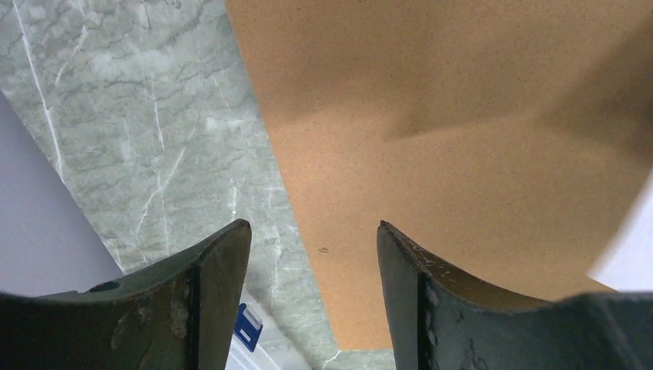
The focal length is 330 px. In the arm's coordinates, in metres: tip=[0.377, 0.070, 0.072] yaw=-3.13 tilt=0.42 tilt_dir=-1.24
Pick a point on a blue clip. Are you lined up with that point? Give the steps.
Blue clip: pixel (248, 329)
Where the gripper would land: (329, 171)
Error right in the image ≈ -0.054 m
Error up in the image ≈ -0.119 m
Image right, in the arm's axes = (cos(yaw), sin(yaw)) = (cos(-3.13), sin(-3.13)) = (-1.000, -0.012)
Image up, in the arm's axes = (-sin(yaw), cos(yaw)) = (0.012, -1.000)
Move = error right × image right + error up × image up = -0.054 × (-1.000, -0.012) + (-0.119) × (0.012, -1.000) = (0.053, 0.120) m
Goal = tip + move = (0.377, 0.070) + (0.053, 0.120) = (0.430, 0.190) m
Length of the move = √(0.053² + 0.120²) = 0.131 m
Lined up (within 0.02 m)? 0.131 ≥ 0.02, so no
